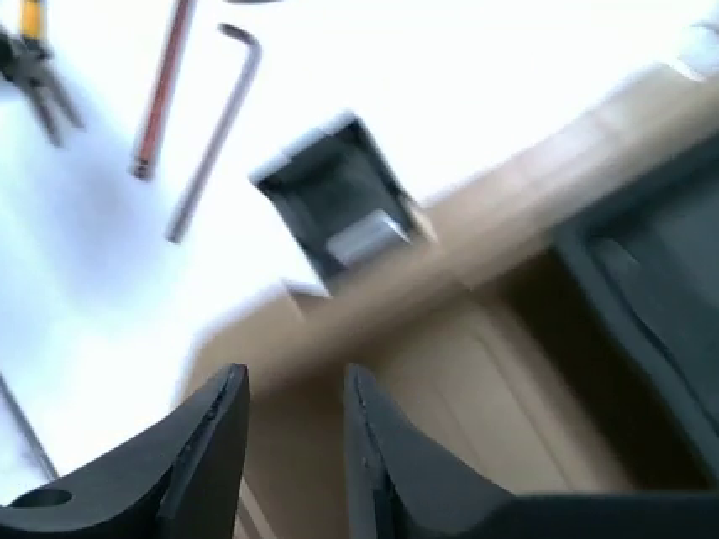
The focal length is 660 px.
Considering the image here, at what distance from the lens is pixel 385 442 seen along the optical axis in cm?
9.6

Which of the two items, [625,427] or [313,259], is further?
[625,427]

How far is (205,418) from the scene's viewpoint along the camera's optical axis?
0.340 feet

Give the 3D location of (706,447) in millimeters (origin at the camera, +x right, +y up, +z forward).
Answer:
(103, -53, 198)

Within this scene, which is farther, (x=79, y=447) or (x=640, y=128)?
(x=79, y=447)

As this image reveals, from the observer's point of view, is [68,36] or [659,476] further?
[68,36]

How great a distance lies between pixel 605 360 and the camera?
363mm

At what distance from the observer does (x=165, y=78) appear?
1.452 ft

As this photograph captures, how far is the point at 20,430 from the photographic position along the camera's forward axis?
1.481 feet

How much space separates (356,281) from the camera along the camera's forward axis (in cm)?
22.8

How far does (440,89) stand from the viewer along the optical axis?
399 mm

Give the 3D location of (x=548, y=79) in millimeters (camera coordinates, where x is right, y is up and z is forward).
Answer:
(107, 107, 385)

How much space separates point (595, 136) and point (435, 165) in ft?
0.614

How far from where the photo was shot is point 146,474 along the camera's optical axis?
0.080m

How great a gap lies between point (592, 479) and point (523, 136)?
0.195 m

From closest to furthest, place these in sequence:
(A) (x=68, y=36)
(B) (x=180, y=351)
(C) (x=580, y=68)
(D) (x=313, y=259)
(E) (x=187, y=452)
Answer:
(E) (x=187, y=452) → (D) (x=313, y=259) → (C) (x=580, y=68) → (B) (x=180, y=351) → (A) (x=68, y=36)

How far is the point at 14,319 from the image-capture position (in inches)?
18.10

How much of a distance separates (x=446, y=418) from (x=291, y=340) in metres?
0.178

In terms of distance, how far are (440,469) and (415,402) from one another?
304 millimetres

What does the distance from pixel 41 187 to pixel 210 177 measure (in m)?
0.134

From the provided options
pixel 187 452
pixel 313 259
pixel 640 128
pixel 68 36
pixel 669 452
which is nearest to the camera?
pixel 187 452

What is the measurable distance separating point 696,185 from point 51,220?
40.2 cm

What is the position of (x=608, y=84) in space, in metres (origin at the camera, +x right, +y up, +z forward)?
(0.138, 0.102, 0.377)
